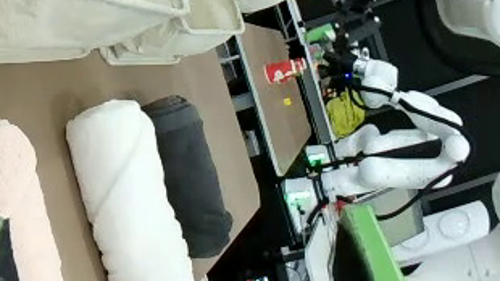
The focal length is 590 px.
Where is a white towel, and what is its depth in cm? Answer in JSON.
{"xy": [112, 138], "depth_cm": 53.7}
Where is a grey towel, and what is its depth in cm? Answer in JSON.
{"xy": [191, 175], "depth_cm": 69.7}
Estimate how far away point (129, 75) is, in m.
0.762
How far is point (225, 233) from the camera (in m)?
0.707
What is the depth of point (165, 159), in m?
0.699
